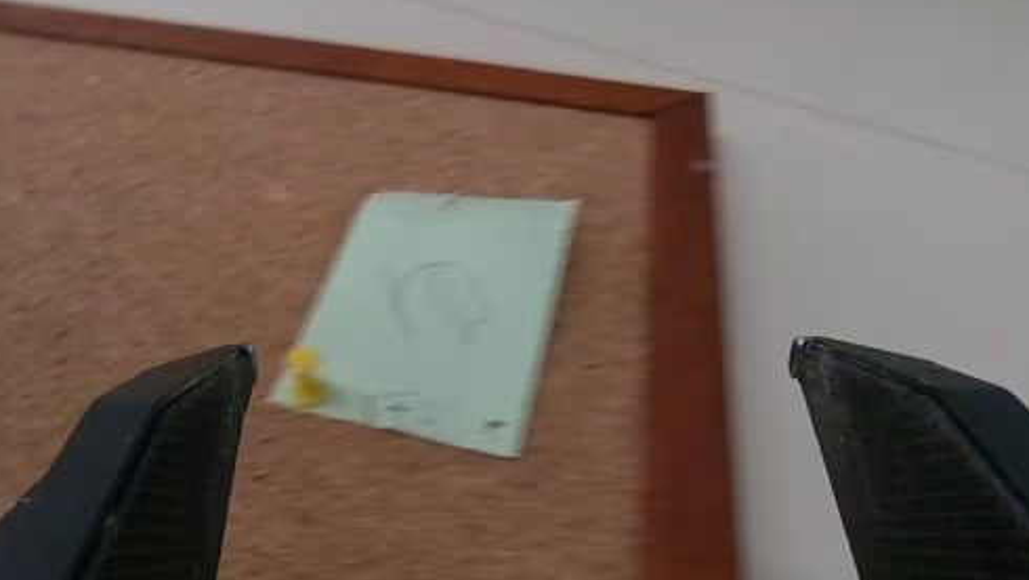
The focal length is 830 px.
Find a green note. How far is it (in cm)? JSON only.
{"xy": [427, 326], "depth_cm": 17.8}
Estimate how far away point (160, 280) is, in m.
0.186
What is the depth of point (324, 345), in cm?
17.3
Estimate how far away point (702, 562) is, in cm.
14.0
